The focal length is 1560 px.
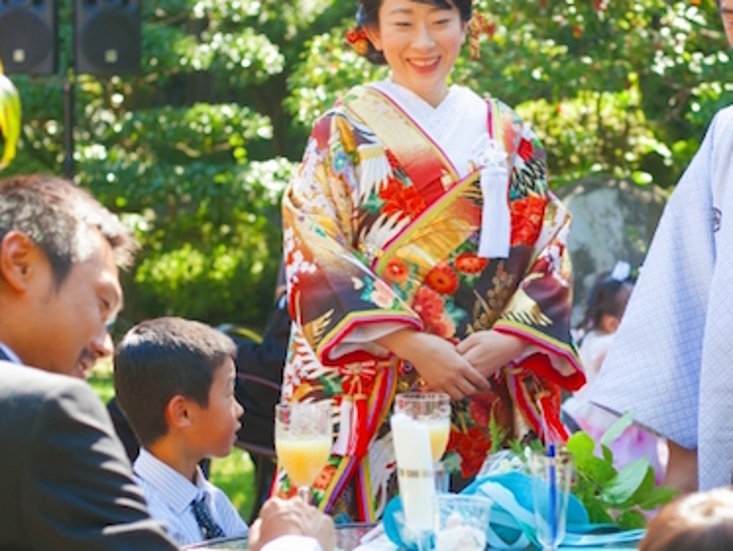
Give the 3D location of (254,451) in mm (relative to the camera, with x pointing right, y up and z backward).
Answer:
(-370, -582, -5166)

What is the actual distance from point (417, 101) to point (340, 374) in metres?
0.62

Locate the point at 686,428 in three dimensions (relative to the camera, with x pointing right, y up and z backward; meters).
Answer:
(0.62, -0.29, -2.96)

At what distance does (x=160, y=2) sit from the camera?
11879 mm

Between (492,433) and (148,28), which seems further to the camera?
(148,28)

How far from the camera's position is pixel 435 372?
313 centimetres

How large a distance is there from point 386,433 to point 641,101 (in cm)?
632

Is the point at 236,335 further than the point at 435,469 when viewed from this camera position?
Yes

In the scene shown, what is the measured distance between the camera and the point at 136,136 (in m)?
11.4

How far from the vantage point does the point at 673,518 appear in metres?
1.71

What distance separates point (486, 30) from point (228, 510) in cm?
492

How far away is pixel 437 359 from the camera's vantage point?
313 centimetres

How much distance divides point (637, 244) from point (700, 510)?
240 inches

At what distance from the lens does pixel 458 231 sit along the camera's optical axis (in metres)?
3.29

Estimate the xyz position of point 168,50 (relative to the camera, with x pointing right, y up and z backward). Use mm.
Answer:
(-1408, 1599, -11189)

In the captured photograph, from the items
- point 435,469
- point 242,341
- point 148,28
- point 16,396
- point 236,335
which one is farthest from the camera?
point 148,28

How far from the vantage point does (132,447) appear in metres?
4.27

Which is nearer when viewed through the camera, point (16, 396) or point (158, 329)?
point (16, 396)

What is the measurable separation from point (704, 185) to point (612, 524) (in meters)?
0.76

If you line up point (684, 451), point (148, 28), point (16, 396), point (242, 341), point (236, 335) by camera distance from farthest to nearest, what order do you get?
point (148, 28)
point (236, 335)
point (242, 341)
point (684, 451)
point (16, 396)

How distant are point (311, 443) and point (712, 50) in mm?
5975

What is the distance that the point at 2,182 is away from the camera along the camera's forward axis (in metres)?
2.20

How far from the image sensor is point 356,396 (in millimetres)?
3250
